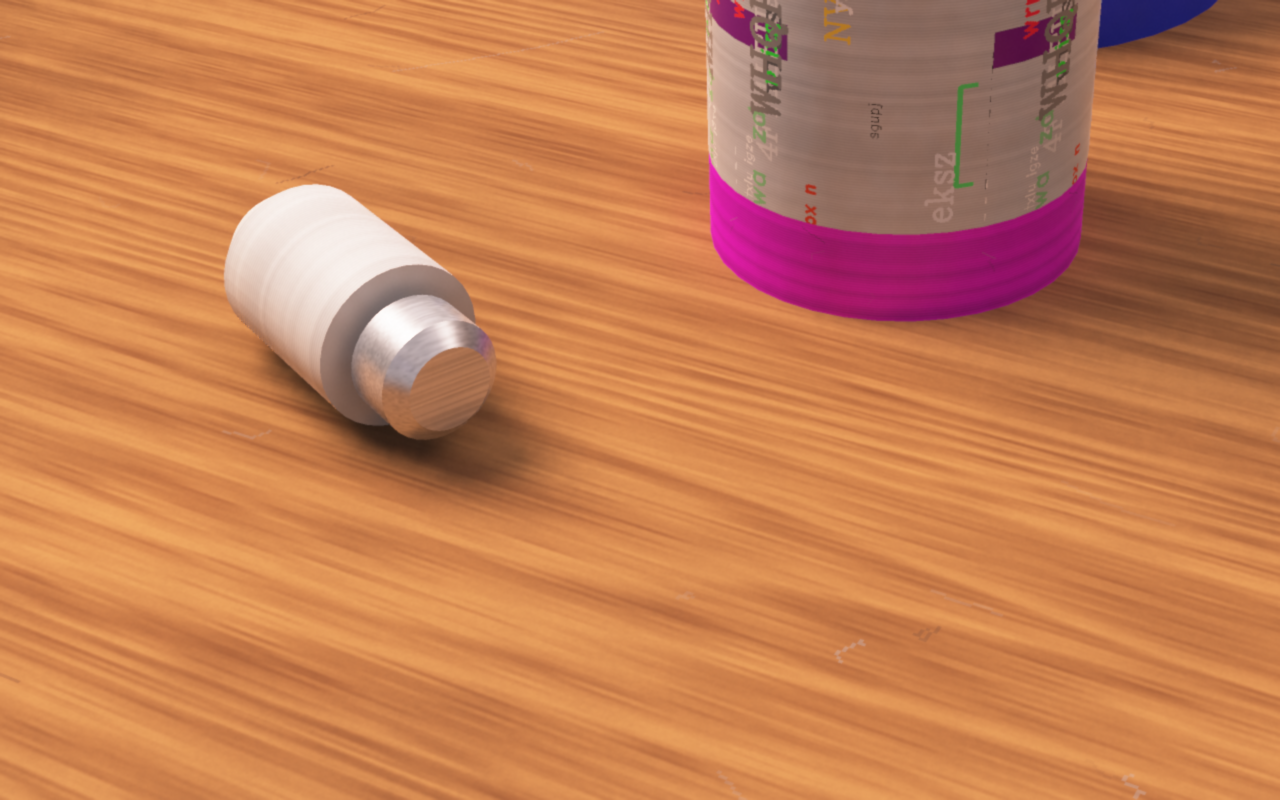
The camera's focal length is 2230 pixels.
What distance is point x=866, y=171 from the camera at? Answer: 0.323 metres
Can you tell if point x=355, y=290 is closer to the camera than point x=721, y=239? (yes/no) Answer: yes
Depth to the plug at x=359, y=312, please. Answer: 0.304 metres
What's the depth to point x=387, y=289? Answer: 0.305 metres
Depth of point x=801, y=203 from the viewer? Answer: 0.330 metres
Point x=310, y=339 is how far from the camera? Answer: 0.306 metres
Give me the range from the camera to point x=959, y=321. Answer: 0.335 metres
